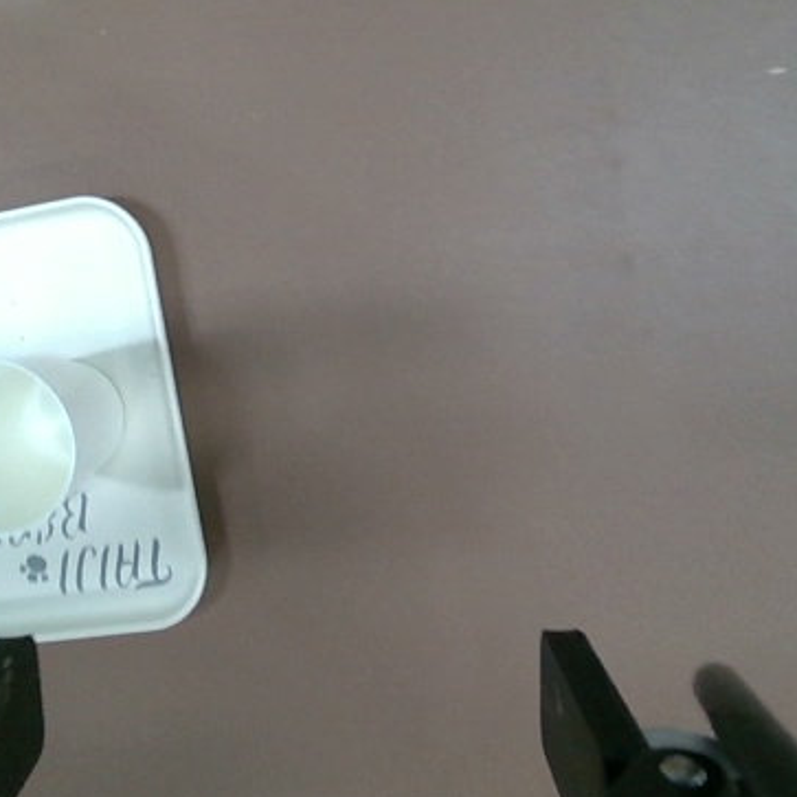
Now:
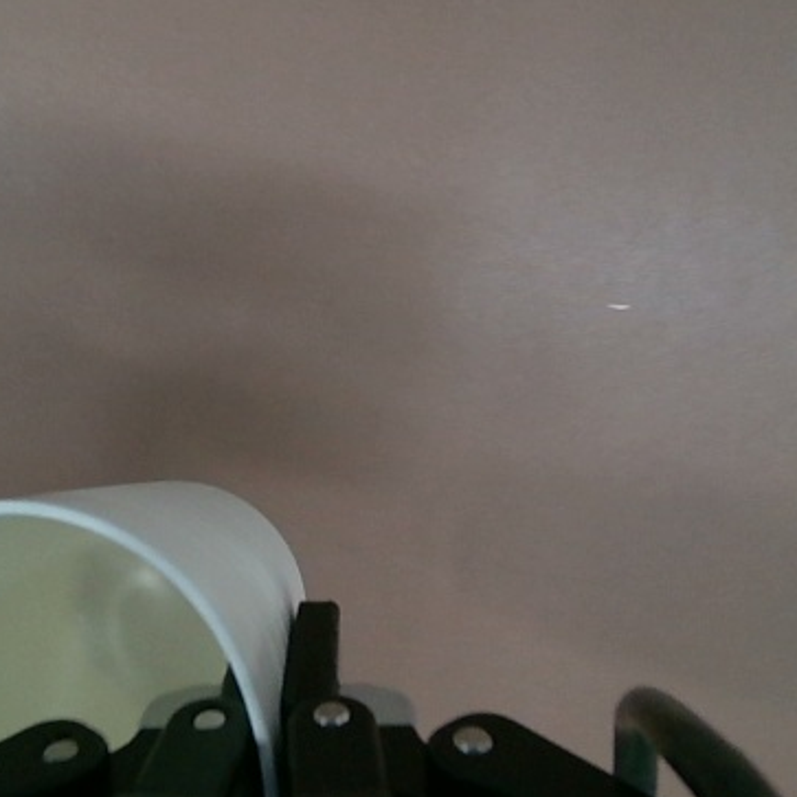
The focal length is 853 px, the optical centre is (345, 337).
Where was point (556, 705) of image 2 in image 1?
out of view
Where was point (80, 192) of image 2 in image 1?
[341, 152]
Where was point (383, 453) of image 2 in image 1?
[639, 255]
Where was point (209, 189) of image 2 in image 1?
[437, 112]
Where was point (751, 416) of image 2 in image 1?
out of view
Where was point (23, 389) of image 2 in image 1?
[348, 316]
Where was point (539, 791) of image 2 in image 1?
on the gripper
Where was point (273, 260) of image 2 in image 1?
[503, 144]
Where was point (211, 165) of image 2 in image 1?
[432, 94]
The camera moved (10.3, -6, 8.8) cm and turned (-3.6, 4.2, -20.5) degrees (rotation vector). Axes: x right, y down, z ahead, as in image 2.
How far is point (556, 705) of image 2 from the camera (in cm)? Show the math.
Match in image 1: out of view, so can't triangulate
Depth by eye ≈ 31.7 cm
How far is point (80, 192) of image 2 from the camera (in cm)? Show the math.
Match in image 1: (341, 152)
Lens distortion: small
Without the rotation = (341, 152) rotated by (3.6, -4.2, 20.5) degrees = (355, 95)
Shift in x = 355 - 80 = 275 px
Pixels from centre = 355 - 345 = 10 px
Depth = (focal length · move right - pixels from centre · move ahead) / shift = (853 · 10.3 - 10 · 8.8) / 275 = (8785.9 - 88) / 275 = 8697.9 / 275 = 31.6 cm
